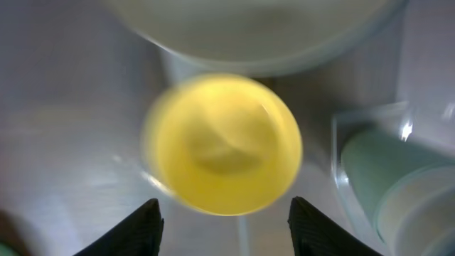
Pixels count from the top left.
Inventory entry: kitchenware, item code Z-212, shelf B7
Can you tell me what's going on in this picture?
A blurry close-up looks down at a yellow bowl on a greyish surface, with a pale rounded object above it, a greenish rounded object to the right, and two dark gripper fingers at the bottom edge.
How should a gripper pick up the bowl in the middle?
Pinch it gently by the rim and keep it level while lifting, taking care not to bump the things close by.
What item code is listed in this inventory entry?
The item code listed is Z-212.
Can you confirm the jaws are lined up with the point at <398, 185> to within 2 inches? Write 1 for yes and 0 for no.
0
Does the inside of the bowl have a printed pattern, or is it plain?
It looks plain, with no printed pattern visible.
